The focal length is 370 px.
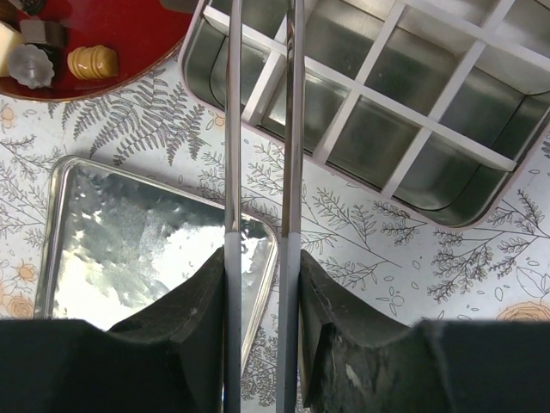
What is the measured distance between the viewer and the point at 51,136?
0.284m

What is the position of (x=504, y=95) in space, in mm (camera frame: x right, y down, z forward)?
(135, -65, 222)

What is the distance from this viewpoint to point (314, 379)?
0.078 metres

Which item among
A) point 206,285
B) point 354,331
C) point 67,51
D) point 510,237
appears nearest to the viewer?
point 354,331

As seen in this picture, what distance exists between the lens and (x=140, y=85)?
10.37 inches

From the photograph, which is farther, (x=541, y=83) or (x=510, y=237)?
(x=510, y=237)

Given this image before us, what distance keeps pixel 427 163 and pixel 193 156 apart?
0.519 ft

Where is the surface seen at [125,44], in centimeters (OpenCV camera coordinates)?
(-10.4, -11.3, 25.5)

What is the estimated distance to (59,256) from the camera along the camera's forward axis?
0.990 ft

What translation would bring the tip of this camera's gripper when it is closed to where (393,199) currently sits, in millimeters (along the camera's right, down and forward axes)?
(69, -24, 54)

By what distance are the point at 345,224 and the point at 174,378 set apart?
21.5 cm

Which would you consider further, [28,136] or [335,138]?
[28,136]

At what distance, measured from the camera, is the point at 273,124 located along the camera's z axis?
252 millimetres

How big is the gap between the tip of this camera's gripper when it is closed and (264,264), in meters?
0.124

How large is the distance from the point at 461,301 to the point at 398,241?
0.060 meters

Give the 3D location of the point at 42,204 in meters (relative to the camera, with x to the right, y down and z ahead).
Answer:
(-0.191, -0.002, 0.298)

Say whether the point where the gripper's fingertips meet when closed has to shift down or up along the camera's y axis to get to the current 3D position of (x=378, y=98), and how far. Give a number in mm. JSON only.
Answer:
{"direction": "up", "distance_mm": 74}

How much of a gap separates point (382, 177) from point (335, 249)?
60 millimetres

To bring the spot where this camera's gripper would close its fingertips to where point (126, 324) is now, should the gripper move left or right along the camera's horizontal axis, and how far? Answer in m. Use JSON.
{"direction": "left", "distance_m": 0.025}

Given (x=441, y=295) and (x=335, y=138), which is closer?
(x=335, y=138)

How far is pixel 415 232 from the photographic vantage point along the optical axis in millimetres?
251

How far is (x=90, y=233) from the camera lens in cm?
29.2

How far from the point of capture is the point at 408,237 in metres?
0.253

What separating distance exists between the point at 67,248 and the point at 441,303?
11.41 inches

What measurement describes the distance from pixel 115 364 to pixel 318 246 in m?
0.230

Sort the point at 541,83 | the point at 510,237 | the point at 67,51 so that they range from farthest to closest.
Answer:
the point at 67,51, the point at 510,237, the point at 541,83

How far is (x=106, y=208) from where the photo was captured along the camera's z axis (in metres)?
0.285
